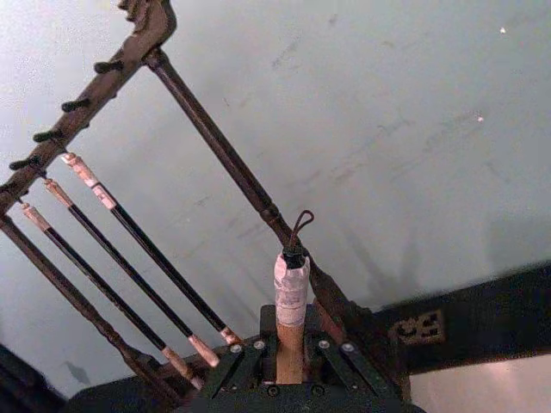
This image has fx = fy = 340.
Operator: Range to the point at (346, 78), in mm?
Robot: 283 mm
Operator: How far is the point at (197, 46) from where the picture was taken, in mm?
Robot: 305 mm
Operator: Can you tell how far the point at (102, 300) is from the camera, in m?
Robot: 0.568 m
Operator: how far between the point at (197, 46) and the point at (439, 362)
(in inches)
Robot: 13.9 in
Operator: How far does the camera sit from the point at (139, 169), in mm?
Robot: 400 mm
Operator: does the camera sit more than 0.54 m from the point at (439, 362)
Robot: no
